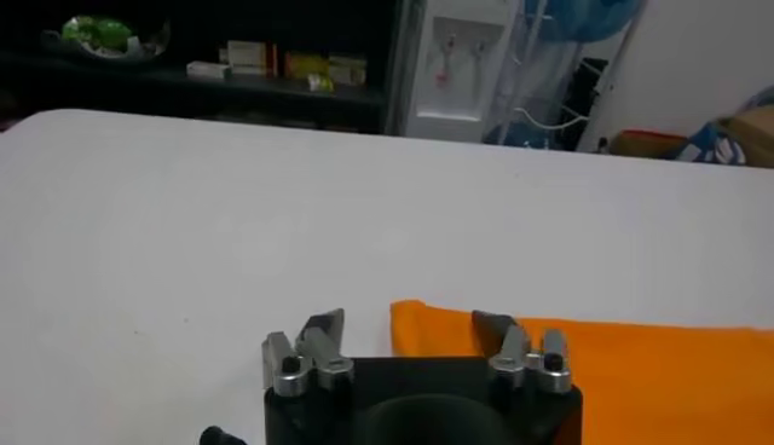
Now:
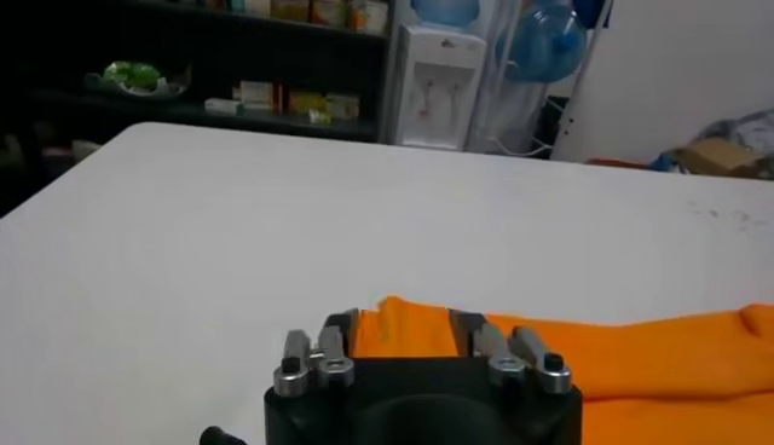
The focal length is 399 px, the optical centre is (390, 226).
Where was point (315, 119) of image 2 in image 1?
[315, 86]
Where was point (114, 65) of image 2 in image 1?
[74, 21]
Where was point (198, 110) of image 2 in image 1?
[179, 76]
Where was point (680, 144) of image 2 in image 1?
[727, 113]
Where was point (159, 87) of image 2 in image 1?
[130, 48]
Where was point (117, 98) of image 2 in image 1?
[82, 61]
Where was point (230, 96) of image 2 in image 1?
[216, 58]
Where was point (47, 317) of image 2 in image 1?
out of view
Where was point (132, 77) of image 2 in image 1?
[98, 36]
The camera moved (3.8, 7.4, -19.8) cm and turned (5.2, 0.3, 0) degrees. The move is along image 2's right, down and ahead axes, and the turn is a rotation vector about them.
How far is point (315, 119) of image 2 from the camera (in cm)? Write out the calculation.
Same point in image 1: (315, 86)
Lens distortion: small
With the camera's turn undone = (315, 86) rotated by (-5.2, -0.3, 0) degrees = (315, 125)
Disparity in y = 125 - 119 = 6 px, too small to triangulate
Estimated depth: about 167.3 cm
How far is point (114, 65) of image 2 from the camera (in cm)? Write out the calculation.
Same point in image 1: (74, 21)
Lens distortion: small
With the camera's turn undone = (74, 21) rotated by (-5.2, -0.3, 0) degrees = (84, 64)
Disparity in x = 84 - 114 = -30 px
Pixels from centre = 84 - 390 = -306 px
Depth = (focal length * move right - pixels from centre * move ahead) / disparity = (399 * 3.8 - (-306) * (-19.8)) / (-30) = (1516.2 - 6058.8) / (-30) = -4542.6 / (-30) = 151.4 cm
